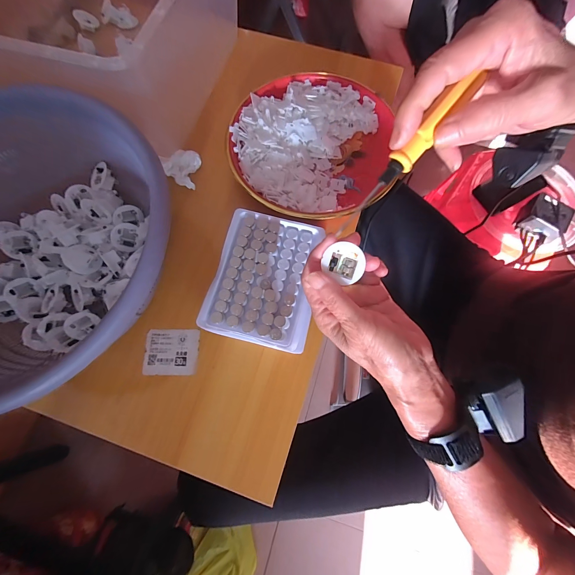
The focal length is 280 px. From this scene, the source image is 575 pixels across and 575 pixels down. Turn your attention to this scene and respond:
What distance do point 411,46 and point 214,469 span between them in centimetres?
88.8

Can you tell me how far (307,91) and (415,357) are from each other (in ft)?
1.190

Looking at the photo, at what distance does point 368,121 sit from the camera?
1.219ft

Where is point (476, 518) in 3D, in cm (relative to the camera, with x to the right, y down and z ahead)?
(14.8, 18.1, 21.8)

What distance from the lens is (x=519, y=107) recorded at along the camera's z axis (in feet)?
0.485

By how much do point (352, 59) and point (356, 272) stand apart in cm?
40.5

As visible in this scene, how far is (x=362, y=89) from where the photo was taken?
374 mm

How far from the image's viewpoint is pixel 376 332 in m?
0.199

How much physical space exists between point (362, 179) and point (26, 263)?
412 millimetres

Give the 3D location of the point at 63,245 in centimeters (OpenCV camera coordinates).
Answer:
(-25.3, -4.7, 31.5)

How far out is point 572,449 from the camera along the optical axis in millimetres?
180

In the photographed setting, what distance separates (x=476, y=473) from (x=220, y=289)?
0.263 metres

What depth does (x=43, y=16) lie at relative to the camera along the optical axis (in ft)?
1.355

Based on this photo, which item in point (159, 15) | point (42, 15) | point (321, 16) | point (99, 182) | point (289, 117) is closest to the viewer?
point (159, 15)

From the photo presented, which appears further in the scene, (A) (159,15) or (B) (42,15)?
(B) (42,15)

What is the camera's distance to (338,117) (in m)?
0.372

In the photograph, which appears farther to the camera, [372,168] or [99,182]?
[372,168]

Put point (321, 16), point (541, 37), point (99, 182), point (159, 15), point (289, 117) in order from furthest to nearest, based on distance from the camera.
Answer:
point (321, 16) > point (289, 117) > point (99, 182) > point (159, 15) > point (541, 37)

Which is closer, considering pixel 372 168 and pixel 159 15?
pixel 159 15

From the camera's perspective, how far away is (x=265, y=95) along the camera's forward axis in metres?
0.372

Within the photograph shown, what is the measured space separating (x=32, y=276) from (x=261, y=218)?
0.271 metres

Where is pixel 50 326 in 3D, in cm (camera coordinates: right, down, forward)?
(-25.1, 4.1, 29.5)

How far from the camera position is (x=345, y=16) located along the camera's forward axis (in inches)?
36.33
